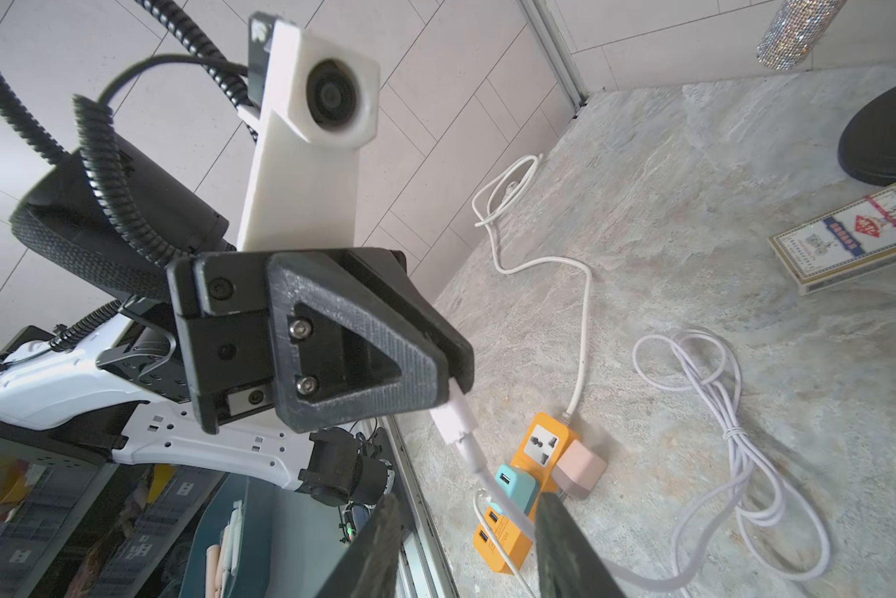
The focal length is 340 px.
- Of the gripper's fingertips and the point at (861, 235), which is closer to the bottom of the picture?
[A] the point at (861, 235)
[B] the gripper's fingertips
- B
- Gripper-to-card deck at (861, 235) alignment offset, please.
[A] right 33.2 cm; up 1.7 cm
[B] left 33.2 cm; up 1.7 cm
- A
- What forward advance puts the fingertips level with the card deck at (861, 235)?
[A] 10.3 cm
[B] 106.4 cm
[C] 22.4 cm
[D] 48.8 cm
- C
